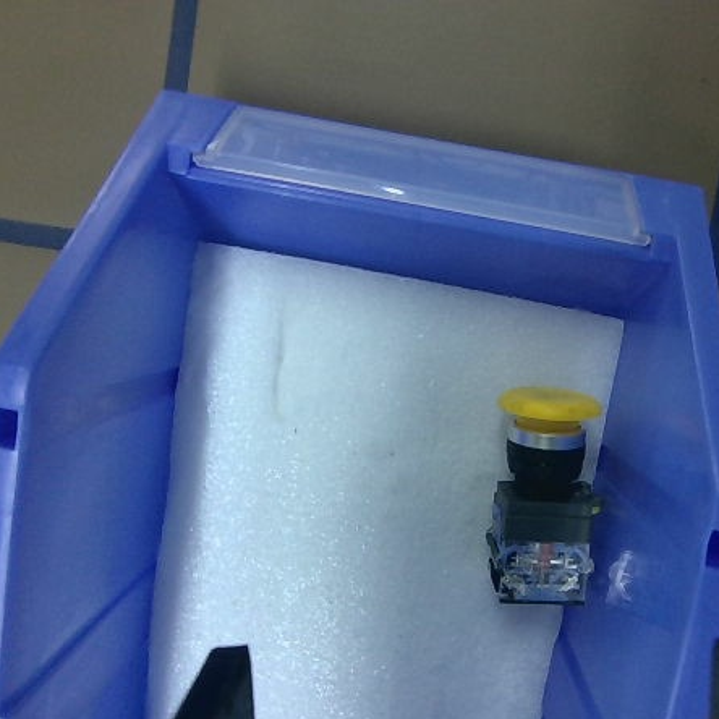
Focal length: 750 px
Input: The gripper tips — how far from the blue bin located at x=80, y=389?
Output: The blue bin located at x=80, y=389 lies roughly 13.9 cm from the fingertips.
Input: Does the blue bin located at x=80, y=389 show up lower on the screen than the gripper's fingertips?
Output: No.
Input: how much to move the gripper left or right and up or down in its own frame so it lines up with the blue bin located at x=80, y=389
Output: The alignment correction needed for the blue bin located at x=80, y=389 in the gripper frame is 11.2 cm to the left and 5.2 cm up.
